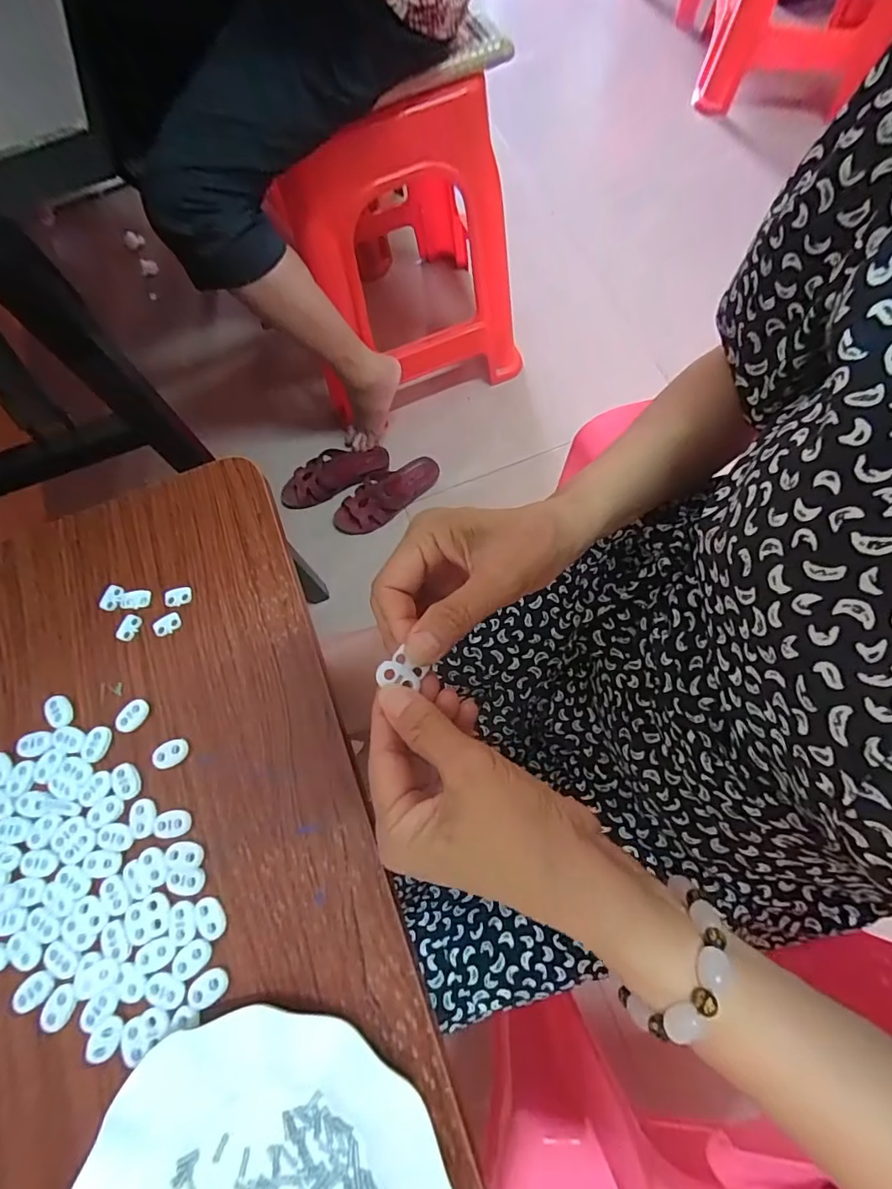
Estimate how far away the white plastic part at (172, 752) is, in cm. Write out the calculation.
Opposite edges: (152, 754), (188, 754)
True span across the view ≈ 2.4 cm
Apparent span = 188 - 152 = 36 px
Focal length ≈ 500 px
Distance from the camera = focal length × true span / apparent span = 500 × 2.4 / 36 = 33.3 cm
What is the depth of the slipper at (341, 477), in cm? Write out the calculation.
Opposite edges: (281, 501), (385, 449)
True span across the view ≈ 22.4 cm
Apparent span = √((385 - 281)² + (501 - 449)²) = 116 px
Distance from the camera = focal length × true span / apparent span = 500 × 22.4 / 116 = 96.6 cm
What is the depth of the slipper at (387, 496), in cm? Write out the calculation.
Opposite edges: (338, 531), (432, 459)
True span across the view ≈ 22.4 cm
Apparent span = √((432 - 338)² + (531 - 459)²) = 118 px
Distance from the camera = focal length × true span / apparent span = 500 × 22.4 / 118 = 94.9 cm
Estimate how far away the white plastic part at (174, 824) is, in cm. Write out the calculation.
Opposite edges: (154, 824), (191, 824)
True span across the view ≈ 2.3 cm
Apparent span = 191 - 154 = 37 px
Distance from the camera = focal length × true span / apparent span = 500 × 2.3 / 37 = 31.1 cm
